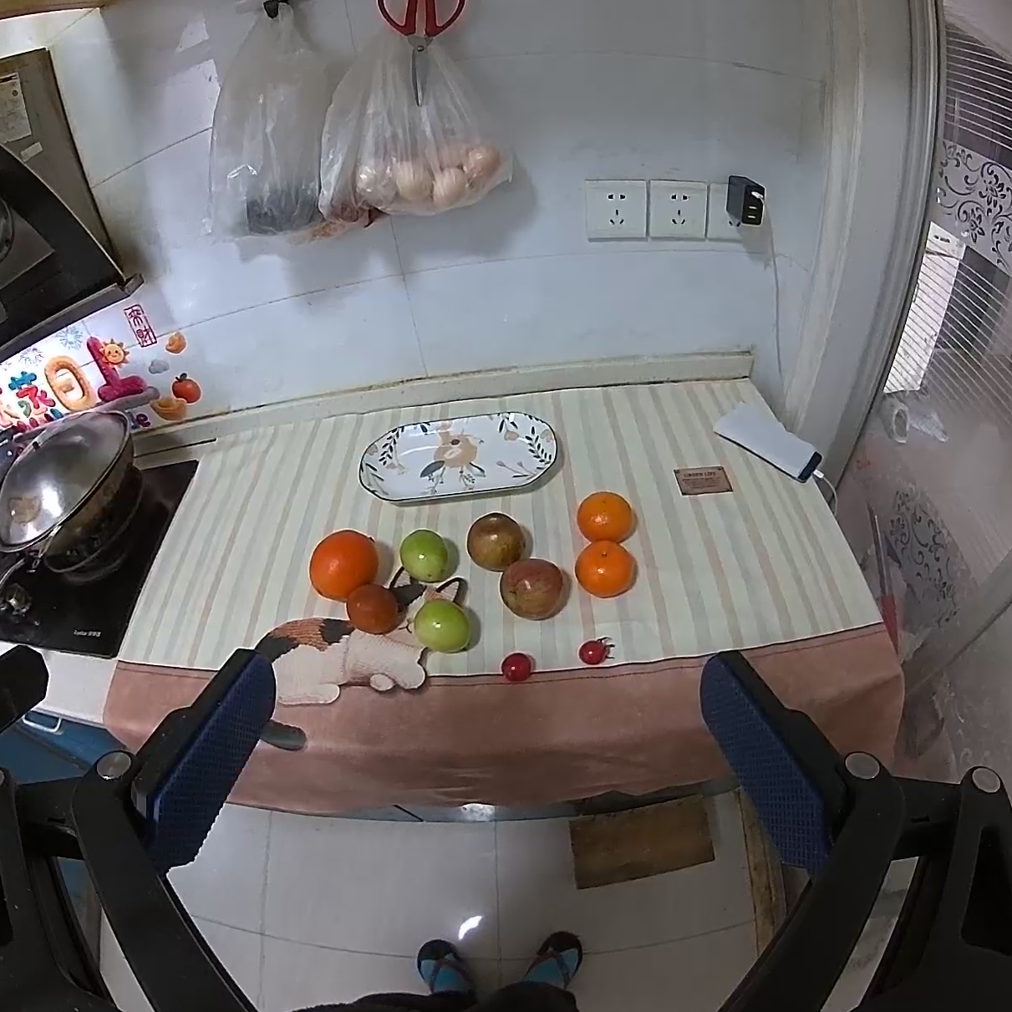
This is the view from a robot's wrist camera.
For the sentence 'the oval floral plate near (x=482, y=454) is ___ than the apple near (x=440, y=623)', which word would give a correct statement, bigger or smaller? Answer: bigger
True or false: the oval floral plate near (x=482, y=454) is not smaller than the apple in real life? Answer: true
